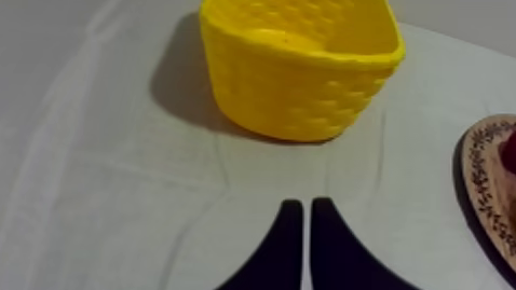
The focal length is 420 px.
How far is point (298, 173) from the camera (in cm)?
38.8
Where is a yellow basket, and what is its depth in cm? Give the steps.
Location: (275, 79)
Opposite edges: (199, 15), (385, 80)
Size in pixels = √((385 − 199)² + (80 − 15)²) = 197 px
Actual size ≈ 17.1 cm
Depth = focal length × actual size / size in pixels = 420 × 17.1 / 197 = 36.5 cm
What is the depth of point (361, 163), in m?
0.418
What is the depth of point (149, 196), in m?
0.324
